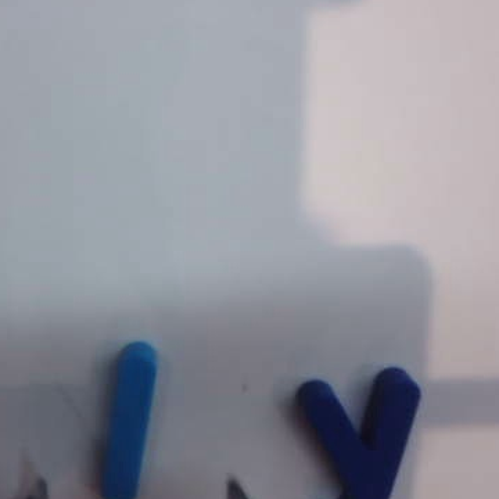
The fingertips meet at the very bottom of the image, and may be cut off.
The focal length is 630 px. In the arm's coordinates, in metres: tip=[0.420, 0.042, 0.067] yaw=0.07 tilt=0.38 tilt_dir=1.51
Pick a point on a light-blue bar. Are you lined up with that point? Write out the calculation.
Light-blue bar: at (126, 424)
Going straight down, the gripper lands at: (141, 418)
Error right in the picture ≈ -0.003 m
Error up in the picture ≈ -0.001 m
Picture right, in the arm's axes = (cos(yaw), sin(yaw)) = (cos(0.07), sin(0.07)) = (0.998, 0.070)
Picture up, in the arm's axes = (-sin(yaw), cos(yaw)) = (-0.070, 0.998)
Move = error right × picture right + error up × picture up = -0.003 × (0.998, 0.070) + (-0.001) × (-0.070, 0.998) = (-0.003, -0.001) m
Target = tip + move = (0.420, 0.042) + (-0.003, -0.001) = (0.417, 0.041) m
Distance to move = √((-0.003)² + (-0.001)²) = 0.003 m
Lined up (within 0.02 m)? 0.003 < 0.02, so yes
